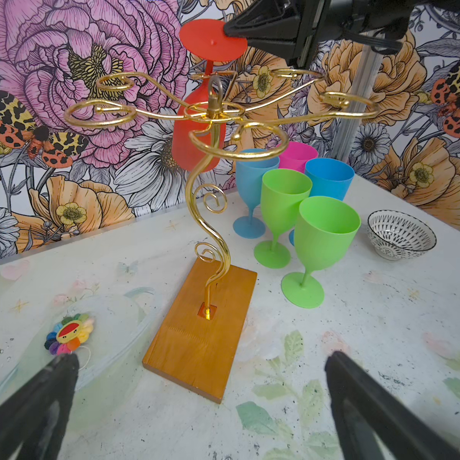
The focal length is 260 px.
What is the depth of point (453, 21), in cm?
56.5
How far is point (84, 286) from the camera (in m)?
0.493
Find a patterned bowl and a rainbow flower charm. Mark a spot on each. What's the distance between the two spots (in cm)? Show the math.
Patterned bowl: at (401, 237), depth ~ 54.2 cm
Rainbow flower charm: at (71, 331), depth ~ 40.7 cm
Difference across the image ~ 63.6 cm
Depth difference = 54.2 - 40.7 = 13.5 cm
Distance = sqrt(difference across the image**2 + depth difference**2) = sqrt(63.6**2 + 13.5**2) = 65.0 cm
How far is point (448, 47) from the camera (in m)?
0.582
